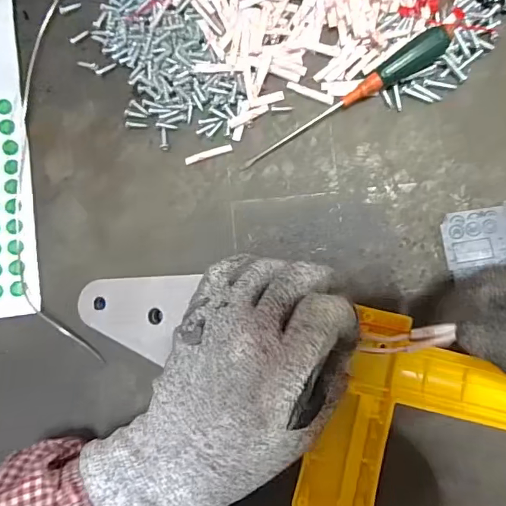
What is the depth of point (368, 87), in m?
0.27
